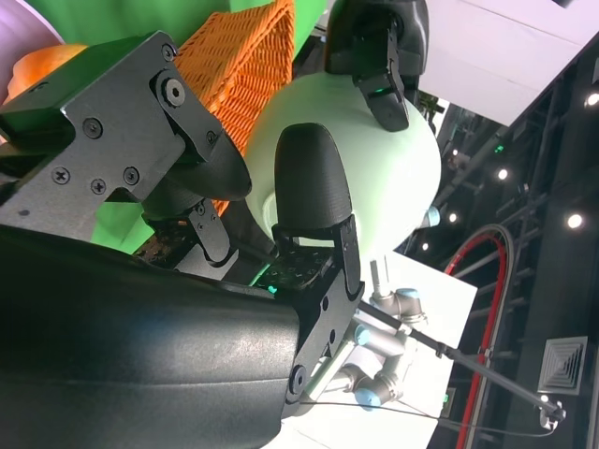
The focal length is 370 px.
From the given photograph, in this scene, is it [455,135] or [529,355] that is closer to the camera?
[529,355]

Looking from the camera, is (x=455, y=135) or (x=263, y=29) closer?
(x=263, y=29)

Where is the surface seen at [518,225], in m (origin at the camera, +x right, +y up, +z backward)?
(2.694, -0.029, -4.541)

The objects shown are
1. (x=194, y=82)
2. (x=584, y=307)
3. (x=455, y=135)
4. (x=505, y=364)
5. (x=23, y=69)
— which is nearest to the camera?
(x=23, y=69)

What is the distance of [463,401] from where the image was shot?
14.409 feet

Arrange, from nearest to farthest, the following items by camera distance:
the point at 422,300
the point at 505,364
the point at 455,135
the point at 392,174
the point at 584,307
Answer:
the point at 392,174
the point at 422,300
the point at 584,307
the point at 505,364
the point at 455,135

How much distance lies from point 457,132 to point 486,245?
1.950 metres

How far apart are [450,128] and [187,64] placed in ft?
19.960

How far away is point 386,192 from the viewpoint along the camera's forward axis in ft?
0.978

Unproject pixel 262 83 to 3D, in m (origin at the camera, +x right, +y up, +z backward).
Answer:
(-0.062, 0.209, -0.540)

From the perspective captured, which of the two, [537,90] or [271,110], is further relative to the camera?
[537,90]

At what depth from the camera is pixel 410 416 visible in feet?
6.256

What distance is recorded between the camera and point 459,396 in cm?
452.7

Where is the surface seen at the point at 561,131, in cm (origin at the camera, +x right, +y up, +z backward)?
(310.4, 111.5, -433.9)

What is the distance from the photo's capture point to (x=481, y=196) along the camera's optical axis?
5.756 meters

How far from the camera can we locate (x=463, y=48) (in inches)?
88.90

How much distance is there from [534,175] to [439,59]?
2700mm

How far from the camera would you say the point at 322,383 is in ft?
4.855

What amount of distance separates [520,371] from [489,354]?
0.405m

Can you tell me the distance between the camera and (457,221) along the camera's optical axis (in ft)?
19.892

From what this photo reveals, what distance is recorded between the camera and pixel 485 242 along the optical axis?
521.4 cm

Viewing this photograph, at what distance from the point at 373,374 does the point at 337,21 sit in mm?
1800

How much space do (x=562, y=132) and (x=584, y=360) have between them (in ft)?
9.233
